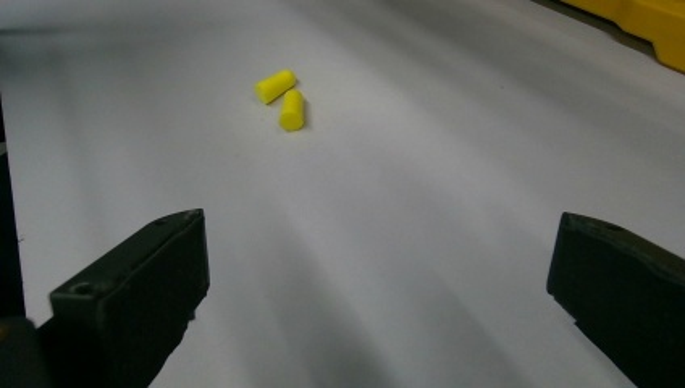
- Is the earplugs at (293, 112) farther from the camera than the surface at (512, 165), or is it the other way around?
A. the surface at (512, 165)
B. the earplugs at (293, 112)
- B.
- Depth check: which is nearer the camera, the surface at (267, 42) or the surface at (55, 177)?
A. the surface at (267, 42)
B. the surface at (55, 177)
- B.
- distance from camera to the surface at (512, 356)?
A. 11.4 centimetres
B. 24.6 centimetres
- A.
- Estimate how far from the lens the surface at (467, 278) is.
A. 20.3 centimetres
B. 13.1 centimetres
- B.
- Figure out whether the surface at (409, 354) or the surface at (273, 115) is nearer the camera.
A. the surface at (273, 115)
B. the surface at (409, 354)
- B.
